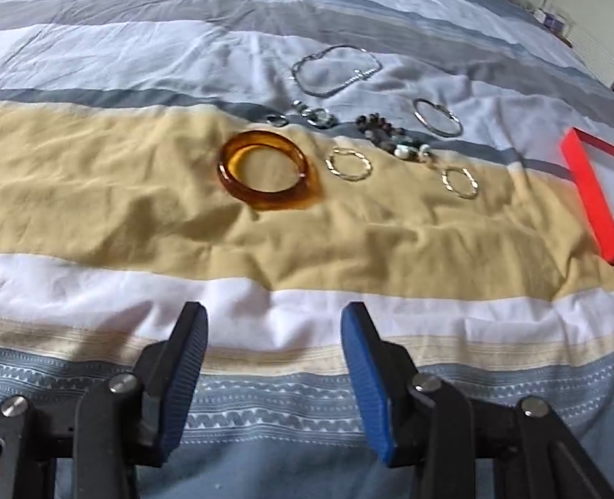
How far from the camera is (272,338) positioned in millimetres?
221

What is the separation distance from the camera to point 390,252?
0.902ft

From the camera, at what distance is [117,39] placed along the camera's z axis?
380mm

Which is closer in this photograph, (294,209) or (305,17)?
(294,209)

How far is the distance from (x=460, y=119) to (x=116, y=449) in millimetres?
486

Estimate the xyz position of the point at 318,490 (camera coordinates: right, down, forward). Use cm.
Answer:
(0.8, 11.6, 15.5)

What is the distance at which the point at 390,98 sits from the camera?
0.412m

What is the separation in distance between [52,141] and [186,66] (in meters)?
0.172

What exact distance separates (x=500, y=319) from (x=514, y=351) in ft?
0.107

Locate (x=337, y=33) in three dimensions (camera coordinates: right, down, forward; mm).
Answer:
(51, -318, 496)

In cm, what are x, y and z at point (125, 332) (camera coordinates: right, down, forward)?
(-10.4, 5.1, 19.9)

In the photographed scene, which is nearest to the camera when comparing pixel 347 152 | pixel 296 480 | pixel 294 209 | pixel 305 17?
pixel 296 480

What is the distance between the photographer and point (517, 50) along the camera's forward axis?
2.183ft

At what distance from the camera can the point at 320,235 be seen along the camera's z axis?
0.885 ft

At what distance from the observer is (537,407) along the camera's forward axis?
70mm

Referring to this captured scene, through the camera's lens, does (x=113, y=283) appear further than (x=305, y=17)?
No

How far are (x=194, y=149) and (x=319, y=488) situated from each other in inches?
10.17

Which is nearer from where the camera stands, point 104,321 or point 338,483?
point 338,483

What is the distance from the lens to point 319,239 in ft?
0.879

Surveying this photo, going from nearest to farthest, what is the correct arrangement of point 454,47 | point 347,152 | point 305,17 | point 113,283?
point 113,283 < point 347,152 < point 305,17 < point 454,47

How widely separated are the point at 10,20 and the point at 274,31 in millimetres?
450

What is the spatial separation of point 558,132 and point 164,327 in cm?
59.6

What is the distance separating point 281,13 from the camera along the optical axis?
50.7 cm
